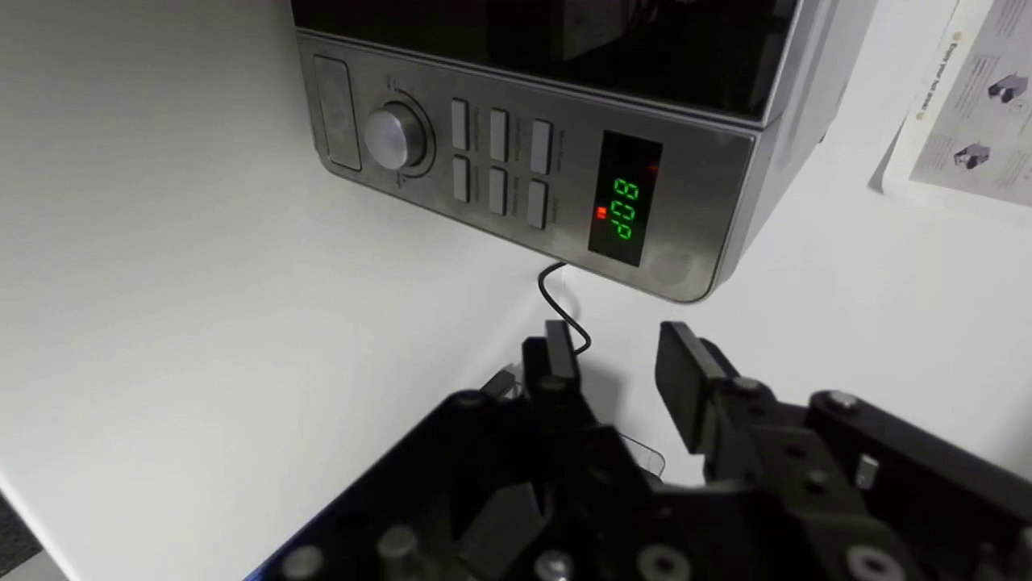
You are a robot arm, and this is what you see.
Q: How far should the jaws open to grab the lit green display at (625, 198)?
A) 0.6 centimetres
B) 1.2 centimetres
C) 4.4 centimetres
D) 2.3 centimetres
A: D)
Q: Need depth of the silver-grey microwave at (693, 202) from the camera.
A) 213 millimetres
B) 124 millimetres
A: A)
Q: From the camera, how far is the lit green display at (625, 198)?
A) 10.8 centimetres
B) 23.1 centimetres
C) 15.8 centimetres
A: B)
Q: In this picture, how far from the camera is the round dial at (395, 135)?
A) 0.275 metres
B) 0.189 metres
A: A)
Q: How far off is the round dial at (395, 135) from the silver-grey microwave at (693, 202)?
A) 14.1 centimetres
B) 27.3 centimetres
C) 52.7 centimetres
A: A)
